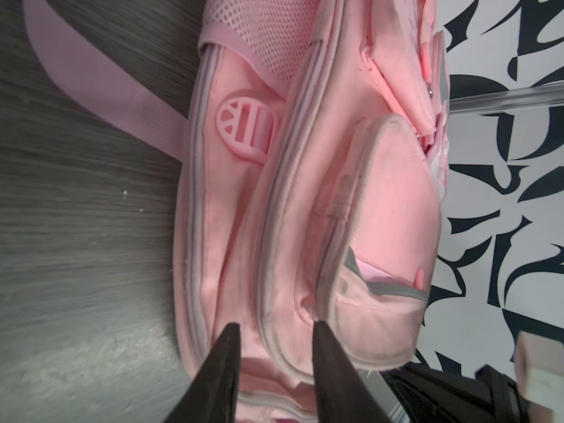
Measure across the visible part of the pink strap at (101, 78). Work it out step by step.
Physical span ~ 2.8 cm
Edge pixels: (80, 105), (115, 63)
Span in the image = sqrt((115 - 80)**2 + (105 - 63)**2) = 55 px
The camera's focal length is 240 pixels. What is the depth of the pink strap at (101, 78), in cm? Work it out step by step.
Distance = focal length * physical span / span in the image = 240 * 2.8 / 55 = 12.2 cm
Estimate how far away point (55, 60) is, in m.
0.112
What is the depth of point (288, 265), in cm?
12.2
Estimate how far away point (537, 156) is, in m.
0.549
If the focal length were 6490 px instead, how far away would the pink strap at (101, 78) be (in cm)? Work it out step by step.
Distance = focal length * physical span / span in the image = 6490 * 2.8 / 55 = 330.4 cm
